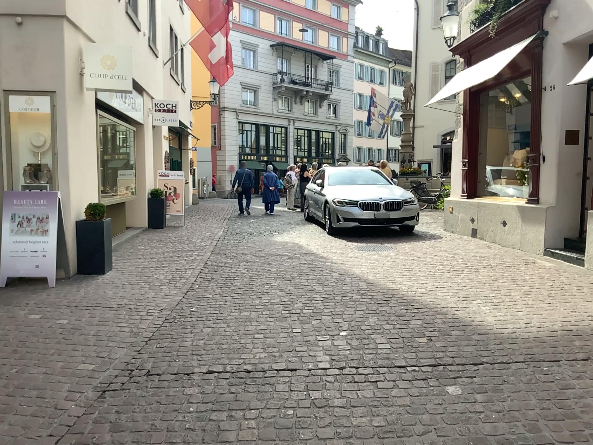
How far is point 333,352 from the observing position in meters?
3.60

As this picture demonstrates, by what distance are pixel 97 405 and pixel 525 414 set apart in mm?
2405

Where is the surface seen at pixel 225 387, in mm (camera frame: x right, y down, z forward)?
(-422, 1035, 3119)

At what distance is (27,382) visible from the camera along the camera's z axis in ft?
10.5

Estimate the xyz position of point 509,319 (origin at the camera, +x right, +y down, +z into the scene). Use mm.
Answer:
(1798, 801, 4082)

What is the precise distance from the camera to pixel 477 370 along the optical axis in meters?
3.14

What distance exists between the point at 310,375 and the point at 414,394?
0.68m

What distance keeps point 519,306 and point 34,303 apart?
466 cm

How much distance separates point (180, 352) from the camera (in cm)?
375

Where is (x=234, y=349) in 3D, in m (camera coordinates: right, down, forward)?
(-0.44, 0.96, 3.74)

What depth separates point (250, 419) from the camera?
8.82 feet

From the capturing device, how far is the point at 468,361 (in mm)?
3293

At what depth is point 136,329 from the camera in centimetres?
432

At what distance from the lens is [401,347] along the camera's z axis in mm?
3615

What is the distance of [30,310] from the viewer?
187 inches
